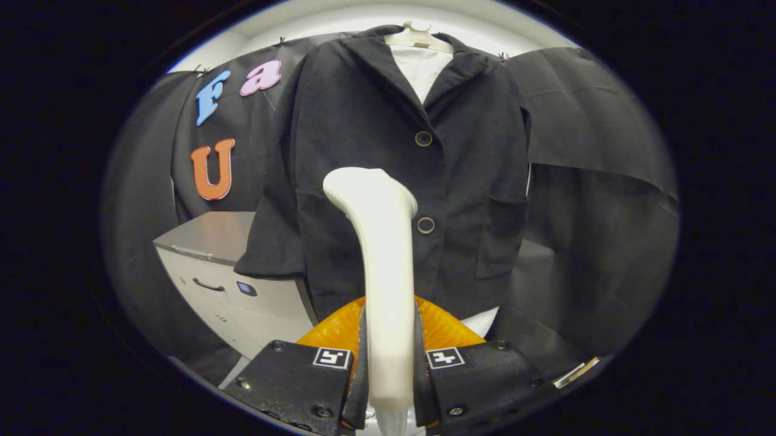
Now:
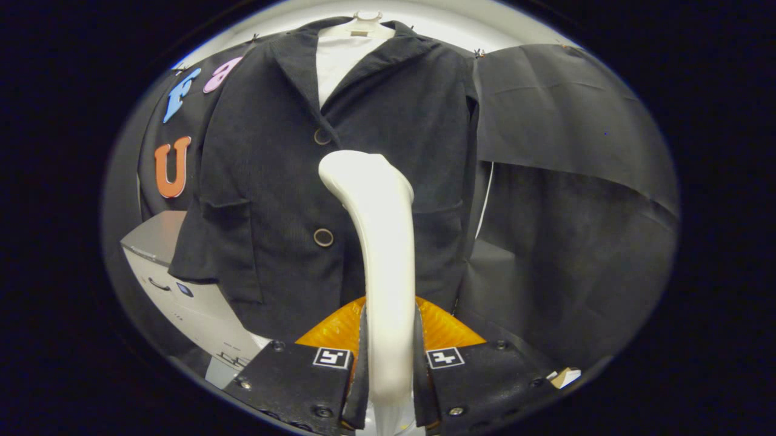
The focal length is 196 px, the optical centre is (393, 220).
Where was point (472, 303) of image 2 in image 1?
[513, 298]
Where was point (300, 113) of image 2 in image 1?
[398, 116]
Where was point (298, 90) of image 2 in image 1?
[404, 95]
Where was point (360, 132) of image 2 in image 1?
[453, 137]
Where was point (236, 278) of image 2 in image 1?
[330, 271]
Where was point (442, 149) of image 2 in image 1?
[511, 154]
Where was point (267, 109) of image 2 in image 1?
[367, 109]
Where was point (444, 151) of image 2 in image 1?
[512, 155]
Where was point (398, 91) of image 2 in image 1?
[473, 104]
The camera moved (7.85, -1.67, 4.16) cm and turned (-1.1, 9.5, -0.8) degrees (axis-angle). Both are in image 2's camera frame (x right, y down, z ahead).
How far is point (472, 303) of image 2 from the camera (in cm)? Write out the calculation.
Match in image 1: (513, 298)
Lens distortion: too large to triangulate
Depth ~ 82.0 cm
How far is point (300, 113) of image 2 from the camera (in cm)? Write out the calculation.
Match in image 1: (398, 116)
Lens distortion: too large to triangulate
Depth ~ 15.5 cm
